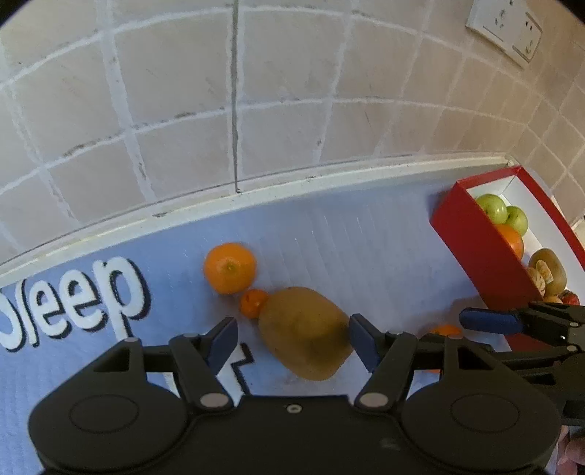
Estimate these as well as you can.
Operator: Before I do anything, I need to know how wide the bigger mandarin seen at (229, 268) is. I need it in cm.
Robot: About 4.0 centimeters.
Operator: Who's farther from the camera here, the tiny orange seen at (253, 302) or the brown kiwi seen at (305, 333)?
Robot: The tiny orange.
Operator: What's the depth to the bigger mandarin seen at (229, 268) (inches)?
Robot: About 7.6 inches.
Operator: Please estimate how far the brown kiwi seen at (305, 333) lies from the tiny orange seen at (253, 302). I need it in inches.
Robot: About 2.8 inches.
